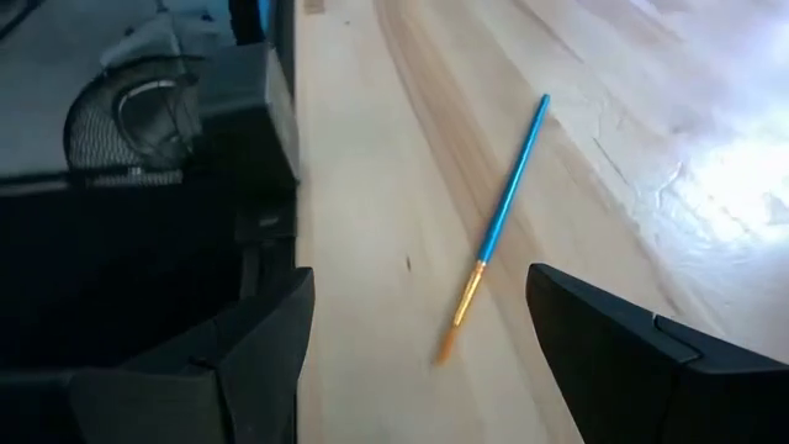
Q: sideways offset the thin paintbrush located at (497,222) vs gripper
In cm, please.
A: right 3.3
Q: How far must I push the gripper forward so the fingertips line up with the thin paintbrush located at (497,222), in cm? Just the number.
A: 6.1
